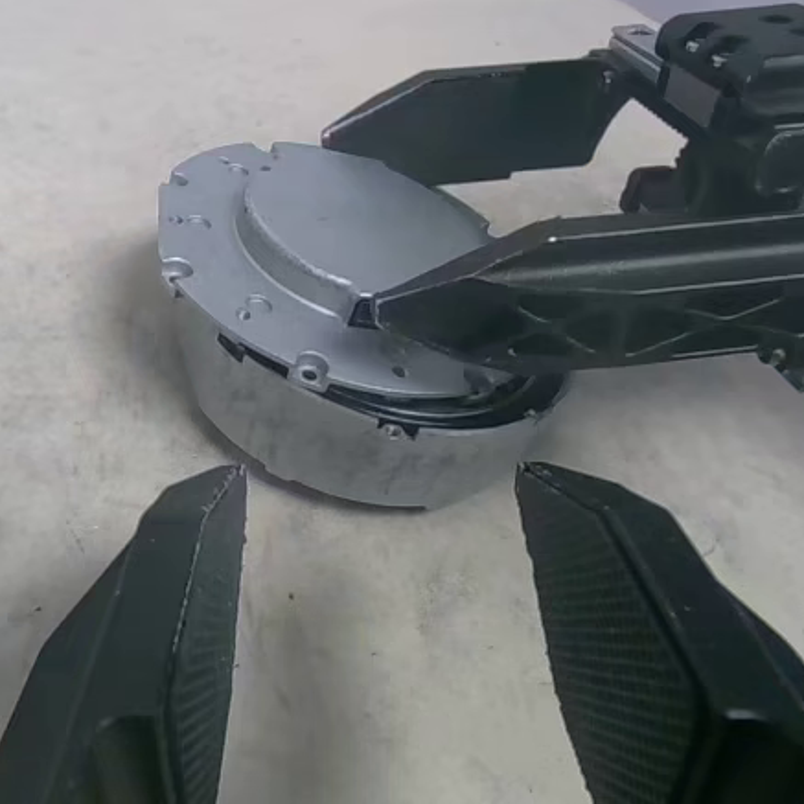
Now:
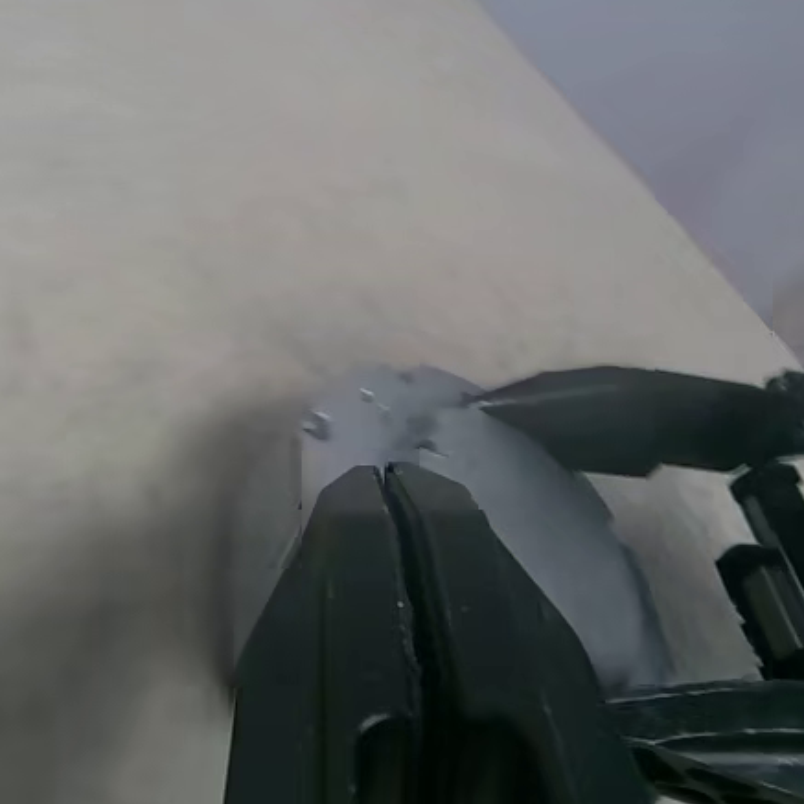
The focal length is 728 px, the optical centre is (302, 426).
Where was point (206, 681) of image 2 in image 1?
[190, 437]
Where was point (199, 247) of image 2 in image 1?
[130, 158]
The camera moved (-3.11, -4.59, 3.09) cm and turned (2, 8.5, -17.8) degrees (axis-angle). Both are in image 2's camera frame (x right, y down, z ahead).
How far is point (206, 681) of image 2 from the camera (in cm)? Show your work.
In image 1: (190, 437)
Lens distortion: small
Without the rotation = (190, 437) rotated by (-2, -8.5, 17.8) degrees = (76, 410)
Shift in y = 410 − 681 = -271 px
Pixels from centre = 410 − 426 = -16 px
Depth = (focal length × move down − pixels from centre × move ahead) / shift = (728 × (-4.59) − (-16) × 3.09) / (-271) = (-3341.52 − (-49.44)) / (-271) = -3292.08 / (-271) = 12.1 cm
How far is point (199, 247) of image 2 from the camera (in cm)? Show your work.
In image 1: (130, 158)
Lens distortion: small
Without the rotation = (130, 158) rotated by (-2, -8.5, 17.8) degrees = (107, 119)
Shift in y = 119 − 247 = -128 px
Pixels from centre = 119 − 426 = -307 px
Depth = (focal length × move down − pixels from centre × move ahead) / shift = (728 × (-4.59) − (-307) × 3.09) / (-128) = (-3341.52 − (-948.63)) / (-128) = -2392.89 / (-128) = 18.7 cm
